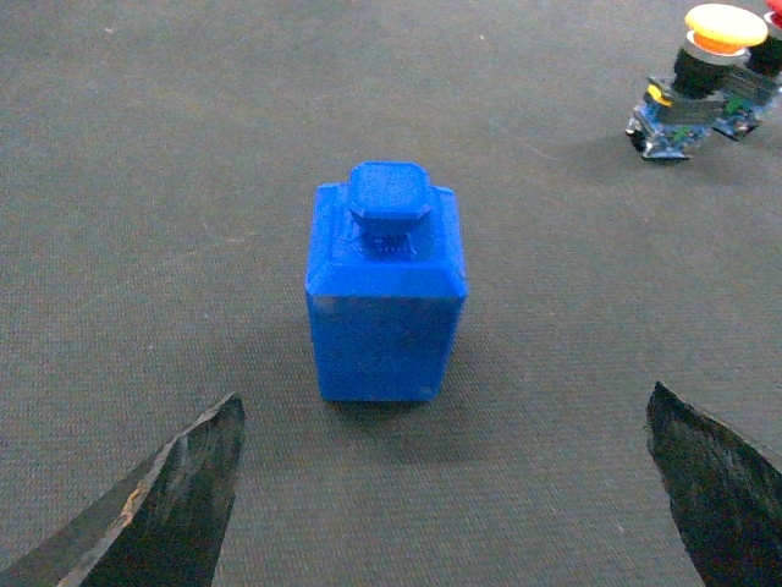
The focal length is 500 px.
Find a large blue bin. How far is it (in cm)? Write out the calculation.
Position in the image: (386, 275)
Edges: (306, 281), (466, 281)
Size in the image = 466 − 306 = 160 px
Physical size ≈ 4.5 cm
Distance from the camera = focal length × physical size ÷ size in the image = 500 × 4.5 ÷ 160 = 14.1 cm
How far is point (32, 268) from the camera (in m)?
0.224
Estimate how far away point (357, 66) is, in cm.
36.3
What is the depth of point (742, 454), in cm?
7.9
